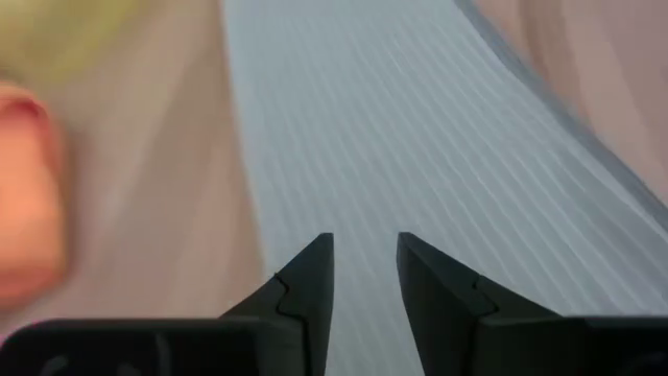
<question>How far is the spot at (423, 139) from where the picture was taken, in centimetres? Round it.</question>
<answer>19 centimetres</answer>
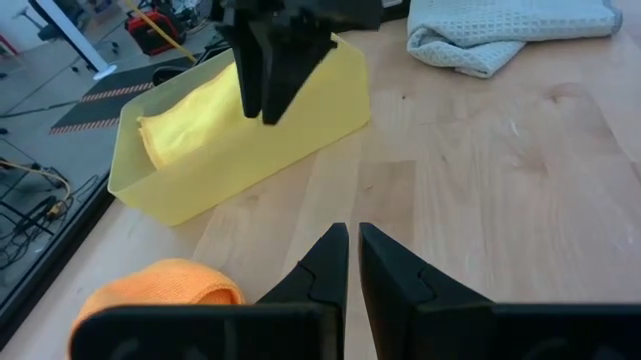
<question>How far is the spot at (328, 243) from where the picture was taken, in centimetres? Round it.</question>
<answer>9 centimetres</answer>
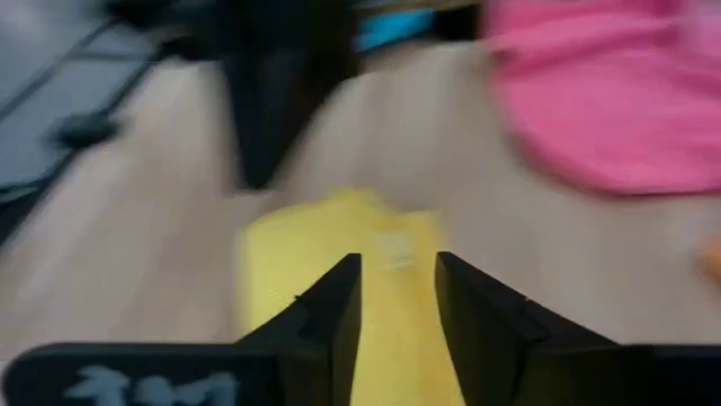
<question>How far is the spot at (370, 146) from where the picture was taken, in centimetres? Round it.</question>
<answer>28 centimetres</answer>
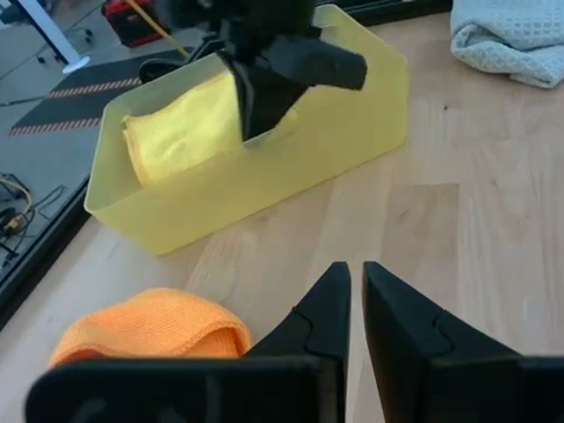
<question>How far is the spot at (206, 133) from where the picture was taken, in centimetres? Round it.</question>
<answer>33 centimetres</answer>
